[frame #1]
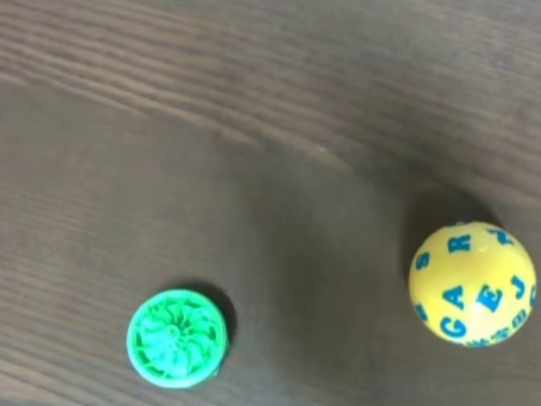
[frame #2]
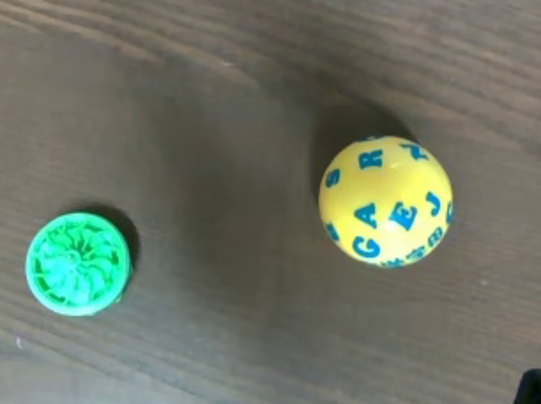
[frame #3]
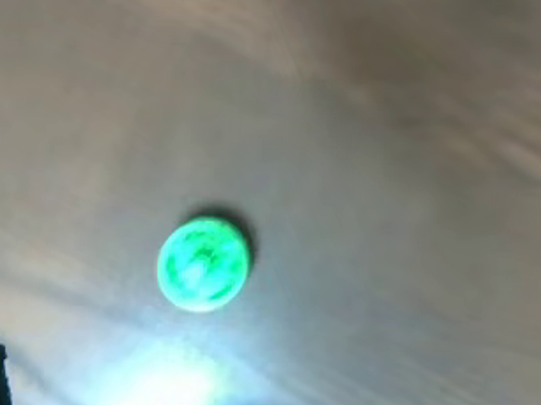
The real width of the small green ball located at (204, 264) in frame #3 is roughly 58 mm.
